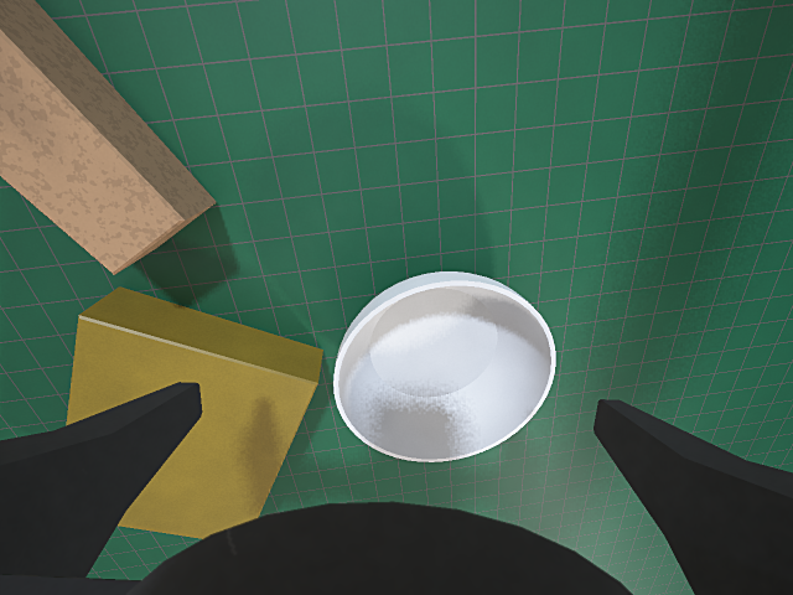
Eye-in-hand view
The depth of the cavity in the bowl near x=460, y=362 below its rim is 3cm.
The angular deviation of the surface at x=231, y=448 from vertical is 90 deg.
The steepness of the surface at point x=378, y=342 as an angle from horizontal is 0 deg.
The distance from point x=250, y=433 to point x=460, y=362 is 10cm.
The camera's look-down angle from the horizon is 63 deg.
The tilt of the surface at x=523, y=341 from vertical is 33 deg.
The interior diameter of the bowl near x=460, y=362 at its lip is 9cm.
